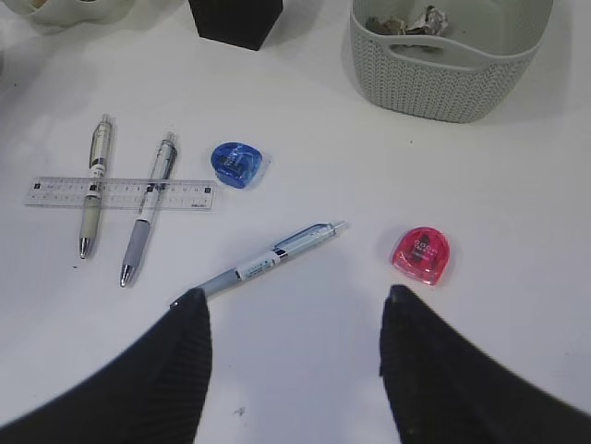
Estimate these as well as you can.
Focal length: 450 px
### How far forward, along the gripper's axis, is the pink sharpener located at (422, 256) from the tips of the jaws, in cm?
18.9

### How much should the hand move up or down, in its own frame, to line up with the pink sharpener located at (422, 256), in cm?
10.1 down

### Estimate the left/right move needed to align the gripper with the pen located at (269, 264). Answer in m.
0.015 left

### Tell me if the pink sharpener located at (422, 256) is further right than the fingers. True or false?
True

